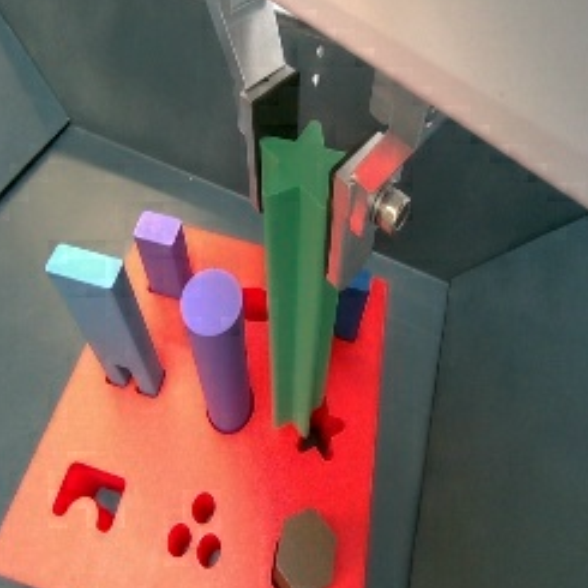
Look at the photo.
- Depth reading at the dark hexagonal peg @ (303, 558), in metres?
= 0.19
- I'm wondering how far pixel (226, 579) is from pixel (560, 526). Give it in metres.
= 0.20
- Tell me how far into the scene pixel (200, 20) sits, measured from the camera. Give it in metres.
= 0.35
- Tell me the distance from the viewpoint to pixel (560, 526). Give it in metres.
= 0.22
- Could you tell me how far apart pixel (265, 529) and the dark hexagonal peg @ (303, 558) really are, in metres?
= 0.06
